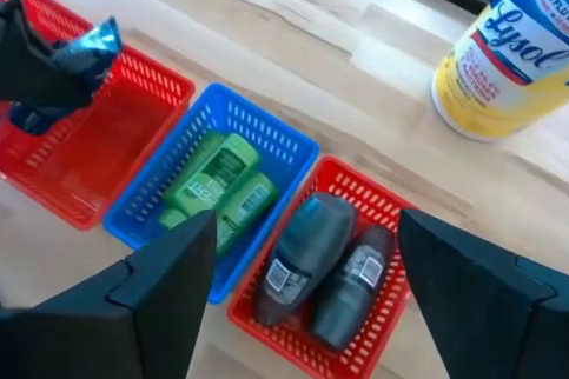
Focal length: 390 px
Q: Which side of the fingers is the red basket at pixel (335,179) on, and how far over, in centimeters? Roughly is fine.
A: right 4 centimetres
Q: Which side of the fingers is the blue basket at pixel (223,113) on, and how far over, in centimeters? Roughly is fine.
A: left 6 centimetres
Q: How far is it, along the gripper's heading, from the fingertips to the blue basket at pixel (223,113), in centimeters? Roughly is fine.
A: ~26 centimetres
